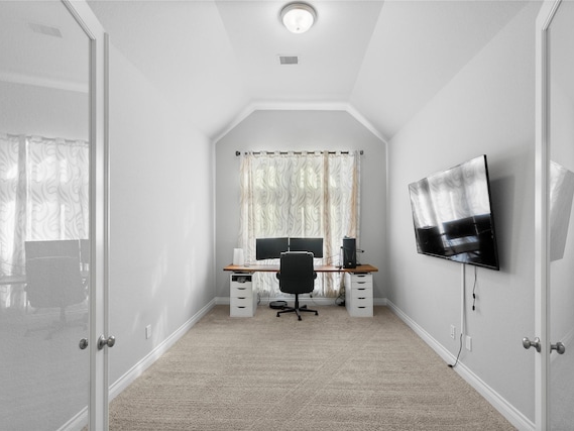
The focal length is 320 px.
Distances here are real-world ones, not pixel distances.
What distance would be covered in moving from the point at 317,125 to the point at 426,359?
11.8ft

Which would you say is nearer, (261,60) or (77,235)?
(77,235)

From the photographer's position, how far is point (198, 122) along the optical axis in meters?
4.25

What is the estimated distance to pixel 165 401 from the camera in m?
2.32

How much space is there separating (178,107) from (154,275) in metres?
1.88

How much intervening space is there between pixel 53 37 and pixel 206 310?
13.5 feet

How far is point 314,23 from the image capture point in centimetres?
287

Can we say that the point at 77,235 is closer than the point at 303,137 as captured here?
Yes

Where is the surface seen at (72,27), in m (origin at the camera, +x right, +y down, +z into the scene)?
(-0.74, -0.64, 1.11)

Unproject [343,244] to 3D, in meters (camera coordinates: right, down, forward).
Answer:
(0.81, 0.42, 4.49)

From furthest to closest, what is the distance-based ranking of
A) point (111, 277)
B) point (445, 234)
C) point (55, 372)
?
point (445, 234) > point (111, 277) > point (55, 372)

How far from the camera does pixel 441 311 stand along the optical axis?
3024 millimetres

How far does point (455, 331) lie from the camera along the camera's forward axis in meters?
2.74

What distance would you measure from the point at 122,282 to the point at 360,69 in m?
3.35

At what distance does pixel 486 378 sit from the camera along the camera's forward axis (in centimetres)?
226

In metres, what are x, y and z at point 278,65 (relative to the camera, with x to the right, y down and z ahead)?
(-0.09, -1.74, 3.67)

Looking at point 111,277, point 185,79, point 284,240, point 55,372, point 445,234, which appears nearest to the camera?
point 55,372

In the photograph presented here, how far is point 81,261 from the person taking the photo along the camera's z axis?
117 cm

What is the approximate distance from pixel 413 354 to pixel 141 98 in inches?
137

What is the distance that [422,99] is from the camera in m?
3.35

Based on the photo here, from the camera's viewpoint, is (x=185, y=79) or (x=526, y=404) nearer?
(x=526, y=404)

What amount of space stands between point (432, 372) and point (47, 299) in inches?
111

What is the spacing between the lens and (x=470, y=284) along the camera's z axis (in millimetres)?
2495
